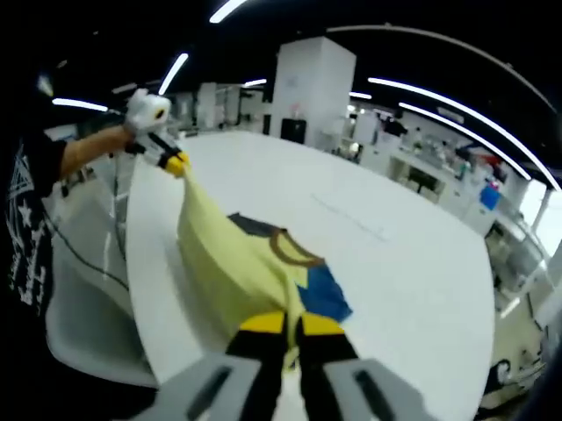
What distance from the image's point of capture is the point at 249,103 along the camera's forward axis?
15.812ft

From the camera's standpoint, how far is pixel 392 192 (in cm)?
77.2

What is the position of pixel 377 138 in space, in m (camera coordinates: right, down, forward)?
(1.196, -1.204, 2.081)

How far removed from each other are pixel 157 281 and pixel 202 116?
19.617 feet

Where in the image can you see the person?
[35, 220]

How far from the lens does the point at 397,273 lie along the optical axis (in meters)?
0.36

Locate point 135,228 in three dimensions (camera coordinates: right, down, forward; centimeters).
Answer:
(-41.6, 0.4, 37.5)

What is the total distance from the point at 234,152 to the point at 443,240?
3.736 feet

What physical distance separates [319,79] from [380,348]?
3.05m

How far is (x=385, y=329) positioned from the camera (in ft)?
0.82

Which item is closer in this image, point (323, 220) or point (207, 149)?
point (323, 220)

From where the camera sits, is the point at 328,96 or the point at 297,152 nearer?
the point at 297,152

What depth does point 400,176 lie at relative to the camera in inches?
96.81

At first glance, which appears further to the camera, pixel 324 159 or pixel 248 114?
pixel 248 114

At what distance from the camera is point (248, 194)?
0.58m

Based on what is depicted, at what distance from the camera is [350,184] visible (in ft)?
2.49

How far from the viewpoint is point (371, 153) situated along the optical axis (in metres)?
2.08

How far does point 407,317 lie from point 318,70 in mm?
3017

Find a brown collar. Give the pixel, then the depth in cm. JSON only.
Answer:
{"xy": [294, 250], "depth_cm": 38.3}
